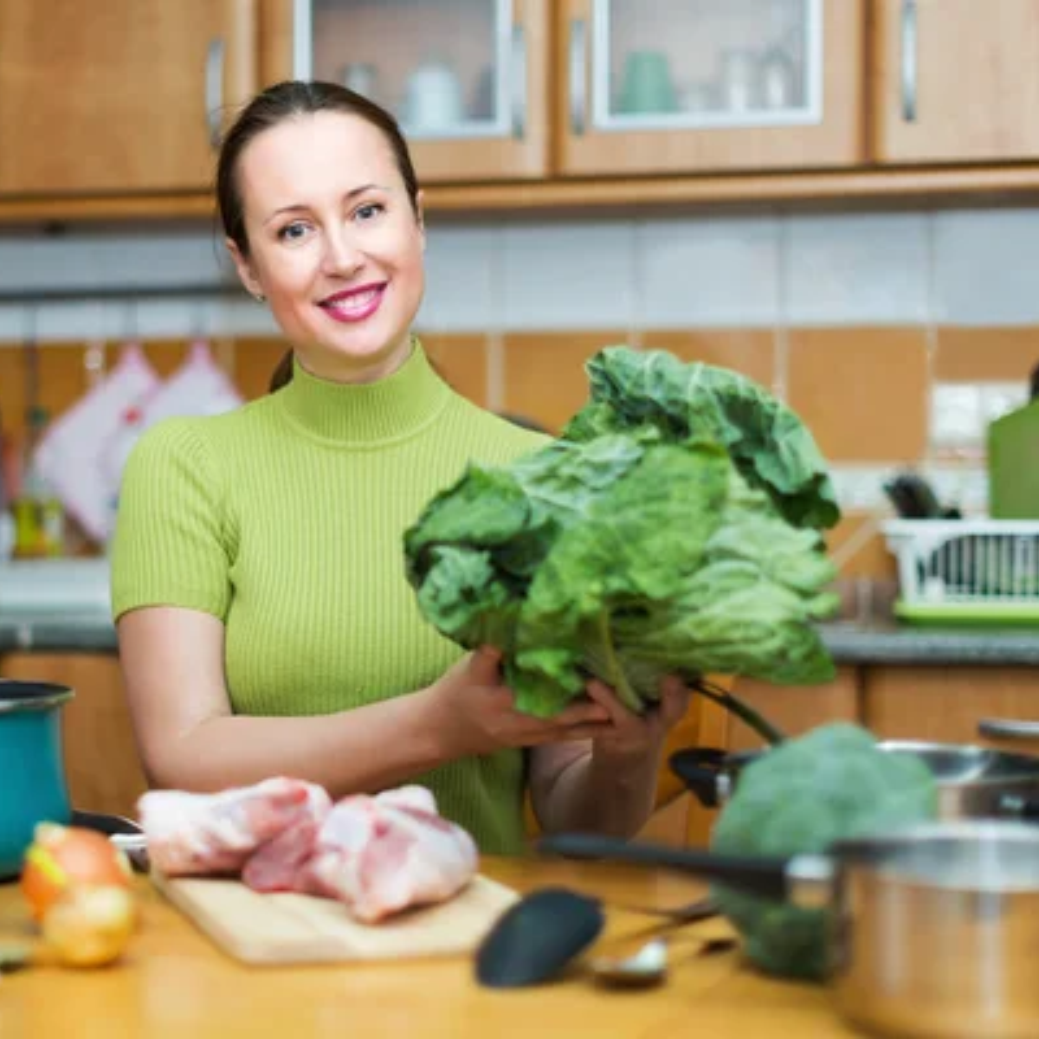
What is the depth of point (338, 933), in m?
1.045
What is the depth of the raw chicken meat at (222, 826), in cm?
114.7
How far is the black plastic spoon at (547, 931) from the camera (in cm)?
96.4
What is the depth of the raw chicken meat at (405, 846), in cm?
108.0
